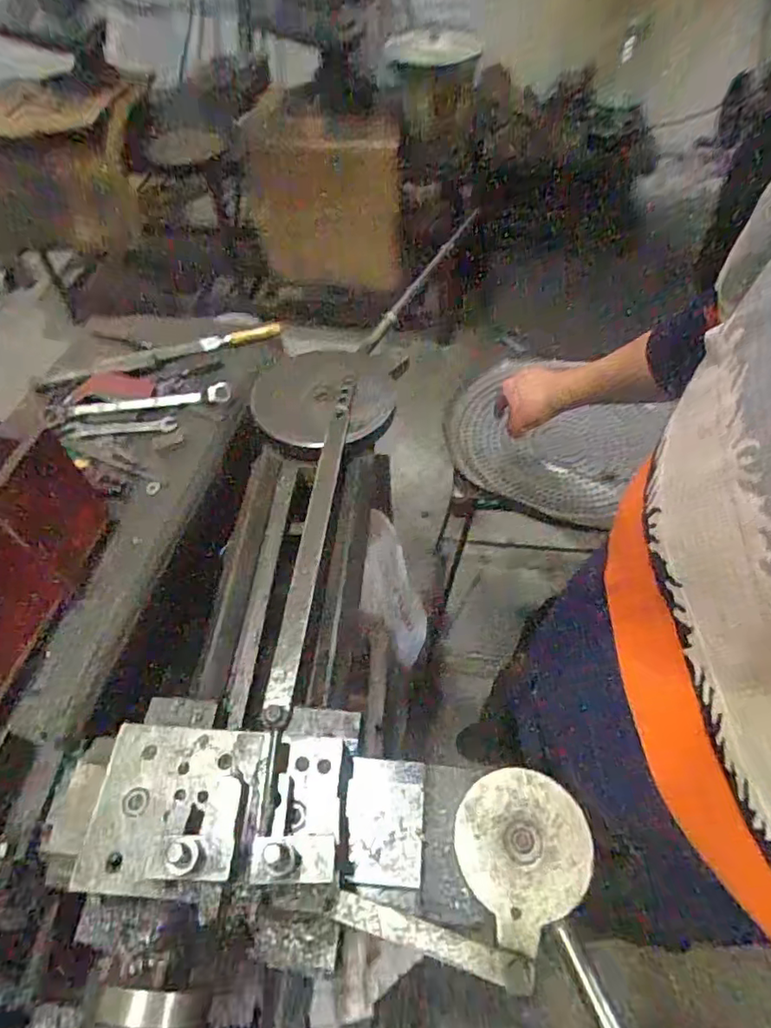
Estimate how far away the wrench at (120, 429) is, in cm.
75.8
